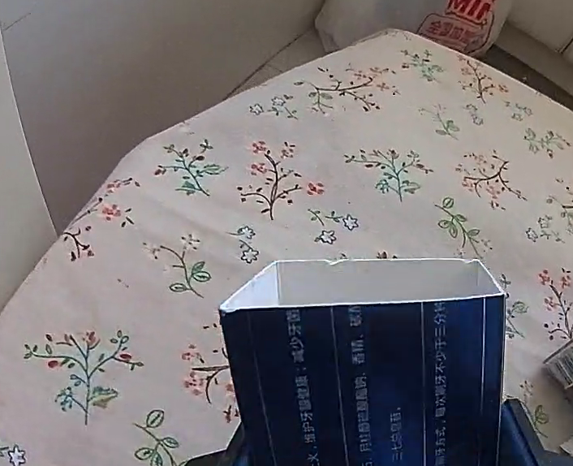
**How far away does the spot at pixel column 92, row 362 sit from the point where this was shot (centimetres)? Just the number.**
22.1

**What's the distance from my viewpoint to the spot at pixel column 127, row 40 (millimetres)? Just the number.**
412

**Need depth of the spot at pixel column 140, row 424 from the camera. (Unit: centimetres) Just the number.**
21.0

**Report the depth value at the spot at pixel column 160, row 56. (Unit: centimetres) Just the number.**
47.6

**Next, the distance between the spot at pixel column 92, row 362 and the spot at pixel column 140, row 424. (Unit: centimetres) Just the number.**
3.7

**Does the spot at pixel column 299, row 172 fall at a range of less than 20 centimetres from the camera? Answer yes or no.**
No.

